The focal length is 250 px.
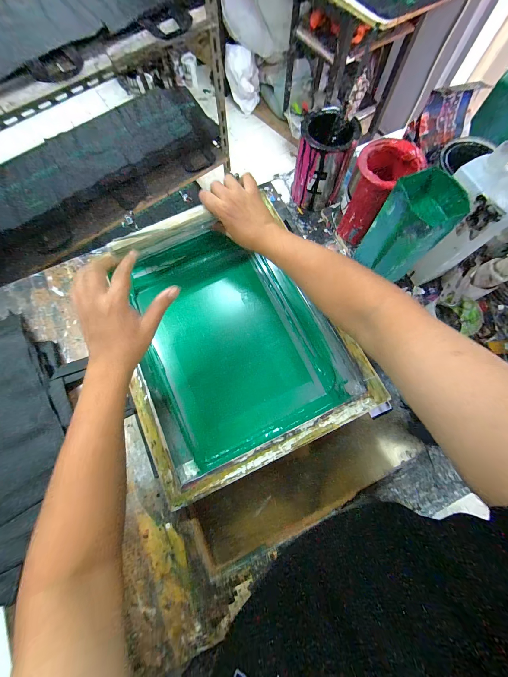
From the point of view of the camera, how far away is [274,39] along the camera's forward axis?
150.4 centimetres

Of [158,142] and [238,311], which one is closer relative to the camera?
[238,311]

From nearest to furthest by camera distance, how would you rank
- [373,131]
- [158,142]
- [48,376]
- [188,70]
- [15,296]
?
1. [48,376]
2. [15,296]
3. [158,142]
4. [373,131]
5. [188,70]

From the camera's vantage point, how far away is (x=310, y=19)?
3.646 feet

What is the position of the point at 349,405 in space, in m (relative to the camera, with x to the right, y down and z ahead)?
(0.163, 0.113, 0.417)

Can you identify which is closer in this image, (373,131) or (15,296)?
(15,296)

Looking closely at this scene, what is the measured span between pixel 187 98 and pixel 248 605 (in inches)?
72.60

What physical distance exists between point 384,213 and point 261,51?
2055 millimetres

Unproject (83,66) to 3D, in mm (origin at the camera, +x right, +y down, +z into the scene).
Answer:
(-488, -778, 702)

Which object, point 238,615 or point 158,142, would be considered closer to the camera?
point 238,615

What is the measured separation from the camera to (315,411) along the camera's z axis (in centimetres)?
45.2

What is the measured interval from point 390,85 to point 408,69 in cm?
19.1

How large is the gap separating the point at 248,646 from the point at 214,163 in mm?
1455

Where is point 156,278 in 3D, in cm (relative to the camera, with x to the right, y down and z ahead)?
(-20.7, -12.8, 52.1)

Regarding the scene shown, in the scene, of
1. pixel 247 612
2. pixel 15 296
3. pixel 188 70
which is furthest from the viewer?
pixel 188 70

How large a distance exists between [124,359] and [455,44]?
214.0 centimetres

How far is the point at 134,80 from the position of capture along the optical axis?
6.381 ft

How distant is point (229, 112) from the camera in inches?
74.79

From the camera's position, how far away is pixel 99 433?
0.937 feet

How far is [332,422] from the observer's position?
16.15 inches

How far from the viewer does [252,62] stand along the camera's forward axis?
1.653m

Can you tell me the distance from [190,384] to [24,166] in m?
1.349

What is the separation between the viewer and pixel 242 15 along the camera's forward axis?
1488 mm
